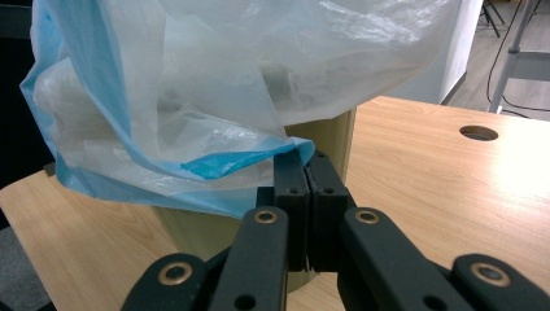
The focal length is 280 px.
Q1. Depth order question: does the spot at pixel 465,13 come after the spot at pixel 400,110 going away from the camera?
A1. Yes.

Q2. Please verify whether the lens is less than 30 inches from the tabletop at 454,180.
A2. Yes.

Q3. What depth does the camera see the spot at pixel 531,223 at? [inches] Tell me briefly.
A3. 11.0 inches or so.

